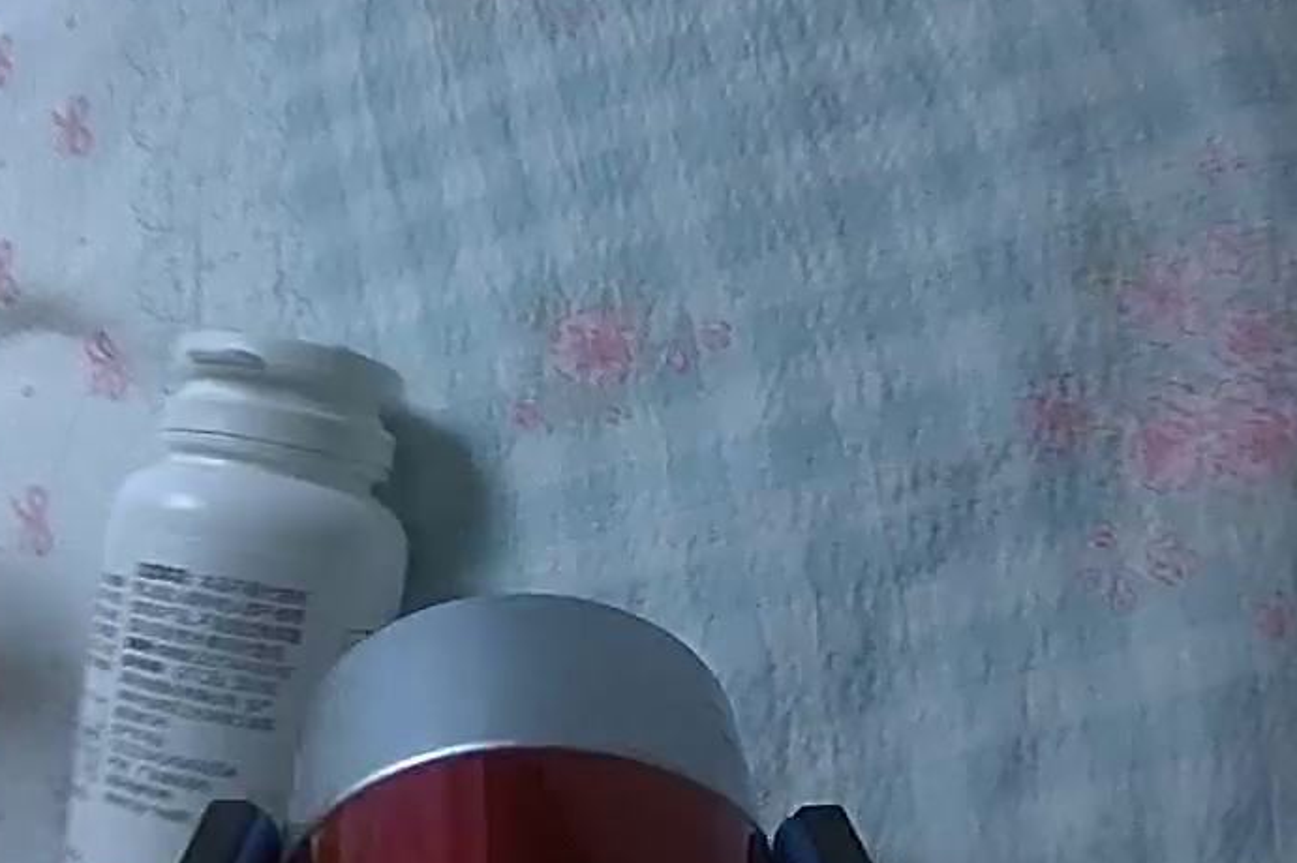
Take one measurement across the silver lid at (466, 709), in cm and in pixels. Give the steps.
Physical size ≈ 4.5 cm
Opposite edges: (306, 714), (730, 702)
Size in the image = √((730 − 306)² + (714 − 702)²) = 424 px
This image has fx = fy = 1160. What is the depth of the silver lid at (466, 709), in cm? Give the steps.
Distance = focal length × physical size ÷ size in the image = 1160 × 4.5 ÷ 424 = 12.3 cm
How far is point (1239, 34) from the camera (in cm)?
14.5
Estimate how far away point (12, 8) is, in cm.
24.8
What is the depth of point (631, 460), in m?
0.177
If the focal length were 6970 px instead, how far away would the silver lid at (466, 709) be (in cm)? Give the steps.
Distance = focal length × physical size ÷ size in the image = 6970 × 4.5 ÷ 424 = 74.0 cm
